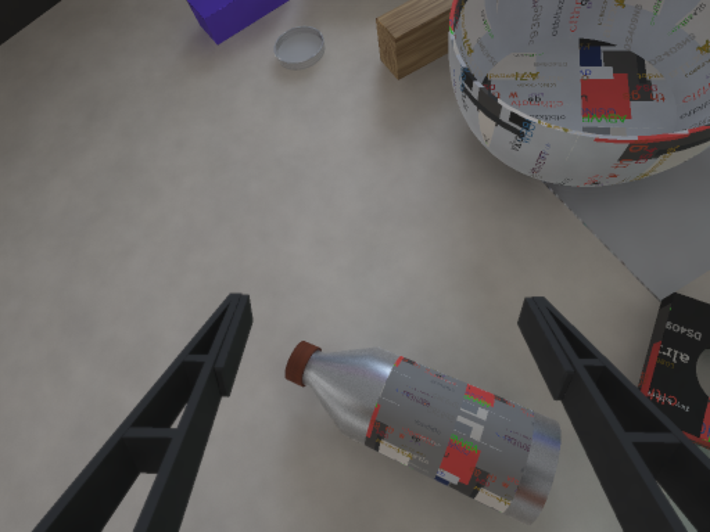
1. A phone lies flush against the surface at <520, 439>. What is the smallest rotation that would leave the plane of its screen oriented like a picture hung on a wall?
72°
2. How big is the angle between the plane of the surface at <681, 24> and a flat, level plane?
69°
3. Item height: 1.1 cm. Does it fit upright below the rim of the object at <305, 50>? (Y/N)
N
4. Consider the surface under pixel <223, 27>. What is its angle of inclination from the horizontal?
90°
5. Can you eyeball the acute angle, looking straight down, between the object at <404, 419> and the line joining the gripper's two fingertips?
24°
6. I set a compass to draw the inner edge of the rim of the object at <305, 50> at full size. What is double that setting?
5.4 cm
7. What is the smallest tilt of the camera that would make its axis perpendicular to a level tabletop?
24°
